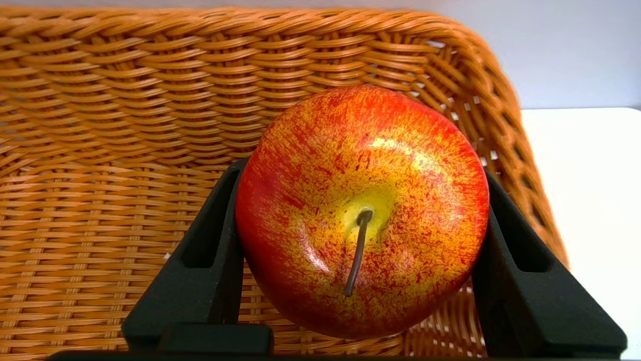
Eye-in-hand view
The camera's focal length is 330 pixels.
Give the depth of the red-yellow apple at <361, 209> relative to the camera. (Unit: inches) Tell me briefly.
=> Estimated at 3.4 in.
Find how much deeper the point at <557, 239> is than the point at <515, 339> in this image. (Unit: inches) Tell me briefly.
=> About 1.4 in further away.
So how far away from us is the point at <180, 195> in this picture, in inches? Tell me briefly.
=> Looks like 7.4 in.
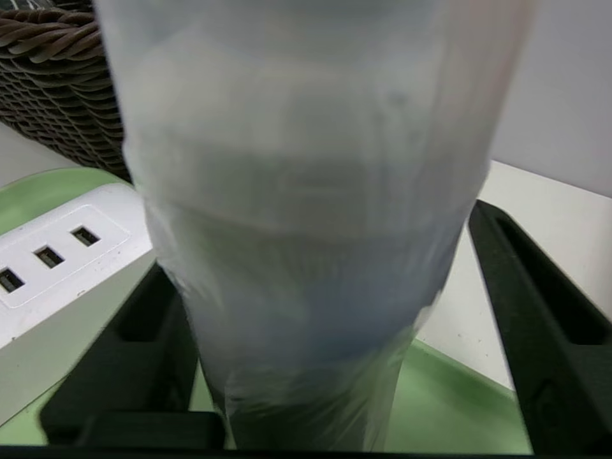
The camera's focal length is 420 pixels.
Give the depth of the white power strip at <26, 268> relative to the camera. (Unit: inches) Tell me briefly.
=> Estimated at 5.7 in.
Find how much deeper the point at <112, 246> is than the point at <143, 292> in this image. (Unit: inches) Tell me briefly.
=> About 2.5 in further away.
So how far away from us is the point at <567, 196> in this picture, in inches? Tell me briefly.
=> Looks like 9.8 in.
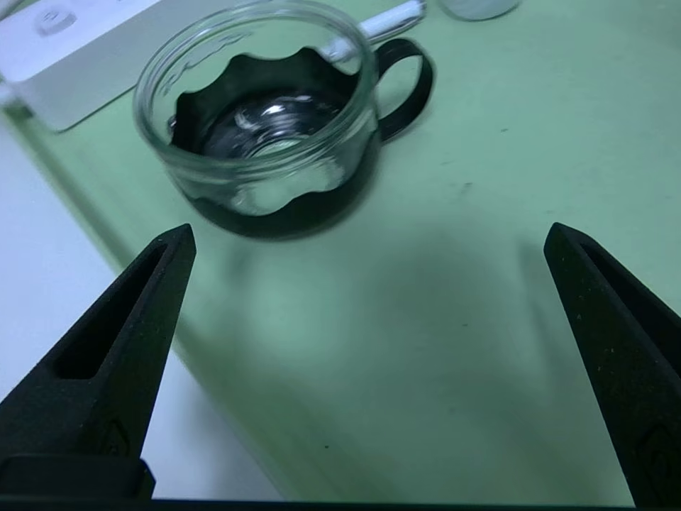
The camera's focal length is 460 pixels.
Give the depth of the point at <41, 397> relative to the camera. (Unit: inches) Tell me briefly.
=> Estimated at 2.8 in.
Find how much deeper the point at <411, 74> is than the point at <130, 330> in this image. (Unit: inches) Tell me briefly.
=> About 5.0 in further away.
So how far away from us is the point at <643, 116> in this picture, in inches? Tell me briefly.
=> Looks like 7.4 in.
